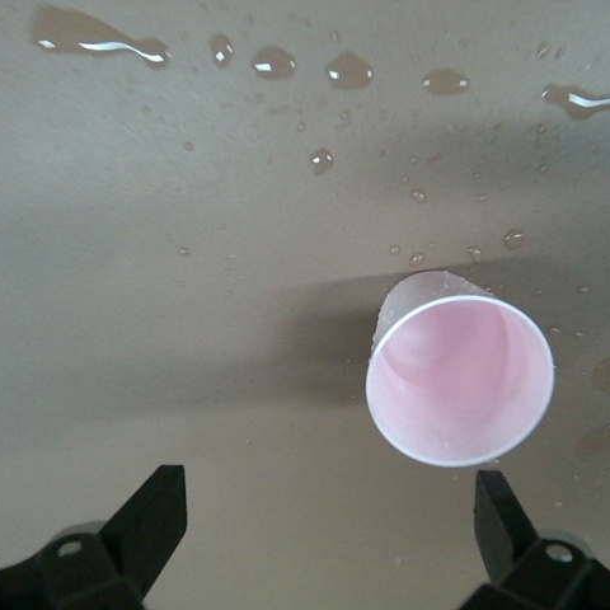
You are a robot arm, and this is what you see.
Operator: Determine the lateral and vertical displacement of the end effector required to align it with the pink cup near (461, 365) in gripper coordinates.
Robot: Move the gripper 6.5 centimeters to the right and 2.2 centimeters up.
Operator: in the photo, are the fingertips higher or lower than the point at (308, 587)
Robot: In the photo, the fingertips appear higher than the point at (308, 587).
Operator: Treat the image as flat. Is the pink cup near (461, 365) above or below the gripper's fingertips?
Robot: The pink cup near (461, 365) appears above the gripper's fingertips in the image.
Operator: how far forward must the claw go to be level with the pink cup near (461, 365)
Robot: Around 11.2 centimeters forward.
